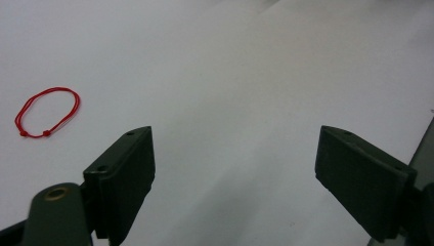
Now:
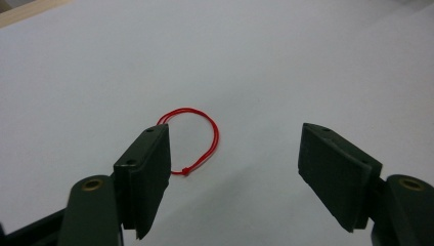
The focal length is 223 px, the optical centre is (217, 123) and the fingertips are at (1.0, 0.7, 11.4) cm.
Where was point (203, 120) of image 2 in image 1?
[68, 94]
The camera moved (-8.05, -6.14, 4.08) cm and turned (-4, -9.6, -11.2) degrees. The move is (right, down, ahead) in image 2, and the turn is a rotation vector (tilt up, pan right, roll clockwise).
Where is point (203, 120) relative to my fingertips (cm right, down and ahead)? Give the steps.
In image 1: (68, 94)
Lens distortion: small
Corrected for the turn = (68, 94) rotated by (4, 9.6, 11.2) degrees = (124, 58)
Disparity in x = 124 - 203 = -79 px
Pixels from centre = 124 - 217 = -93 px
Depth = (focal length × move right - pixels from centre × move ahead) / disparity = (223 × (-8.05) - (-93) × 4.08) / (-79) = (-1795.15 - (-379.44)) / (-79) = -1415.71 / (-79) = 17.9 cm
Right of the camera = (x - centre x) × depth / focal length = (203 - 217) × 17.9 / 223 = -1.1 cm
Down from the camera = (y - centre y) × depth / focal length = (120 - 123) × 17.9 / 223 = -0.2 cm
From the fingertips = (right, down, depth) - fingertips = (-1.1, -0.2, 17.9) - (1.0, 0.7, 11.4) = (-2.1, -0.9, 6.5) cm
Is that point where the fingertips would close? no
